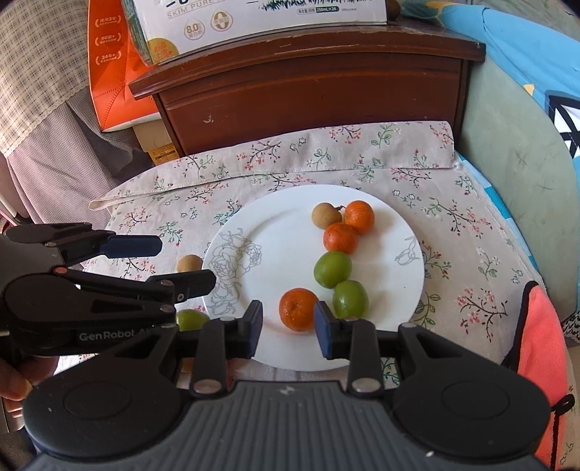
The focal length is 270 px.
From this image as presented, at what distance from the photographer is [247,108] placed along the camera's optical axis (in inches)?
13.21

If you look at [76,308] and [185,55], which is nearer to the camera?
[76,308]

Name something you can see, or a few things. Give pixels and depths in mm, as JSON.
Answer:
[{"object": "white floral china plate", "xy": [275, 254], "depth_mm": 265}]

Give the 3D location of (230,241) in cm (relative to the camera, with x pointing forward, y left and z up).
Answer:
(27.5, 5.7, 0.2)

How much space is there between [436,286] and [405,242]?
0.171ft

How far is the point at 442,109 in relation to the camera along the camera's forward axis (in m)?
0.316

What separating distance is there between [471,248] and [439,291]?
73 millimetres

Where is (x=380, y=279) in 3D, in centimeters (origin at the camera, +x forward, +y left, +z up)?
(22.7, -8.3, -3.2)

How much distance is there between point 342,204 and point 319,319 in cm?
19.2

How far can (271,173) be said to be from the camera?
36.2 centimetres

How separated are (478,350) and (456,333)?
0.087ft

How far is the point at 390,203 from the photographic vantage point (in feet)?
0.959

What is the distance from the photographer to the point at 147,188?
383 mm

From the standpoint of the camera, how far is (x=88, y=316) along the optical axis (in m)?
0.089

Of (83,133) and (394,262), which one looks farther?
(83,133)

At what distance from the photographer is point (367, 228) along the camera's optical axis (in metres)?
0.247

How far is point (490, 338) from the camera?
0.570ft

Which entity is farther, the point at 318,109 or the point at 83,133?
the point at 83,133
